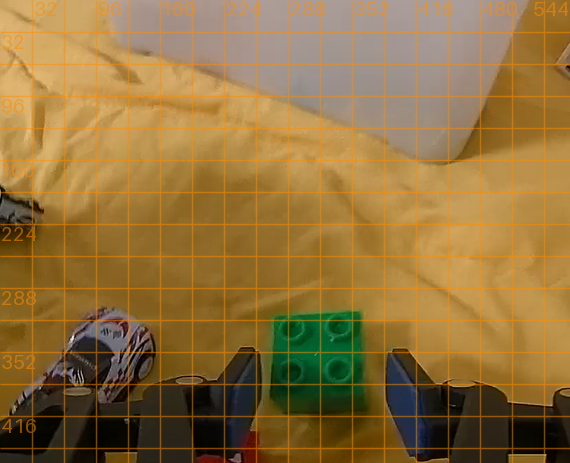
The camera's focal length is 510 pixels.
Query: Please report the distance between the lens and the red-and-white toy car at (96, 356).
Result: Maybe 16.5 centimetres.
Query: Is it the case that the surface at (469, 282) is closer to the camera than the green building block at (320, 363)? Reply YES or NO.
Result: NO
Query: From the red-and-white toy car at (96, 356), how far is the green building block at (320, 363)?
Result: 7.9 centimetres
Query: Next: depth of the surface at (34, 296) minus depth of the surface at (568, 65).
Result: I'd say -13.5 centimetres.
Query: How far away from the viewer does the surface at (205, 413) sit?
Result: 9.5 centimetres, roughly.
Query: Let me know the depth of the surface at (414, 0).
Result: About 19.7 centimetres.
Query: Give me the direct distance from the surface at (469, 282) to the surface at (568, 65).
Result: It's about 23.7 centimetres.
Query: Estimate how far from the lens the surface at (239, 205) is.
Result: Somewhere near 22.6 centimetres.
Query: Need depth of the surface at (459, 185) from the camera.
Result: Close to 24.2 centimetres.
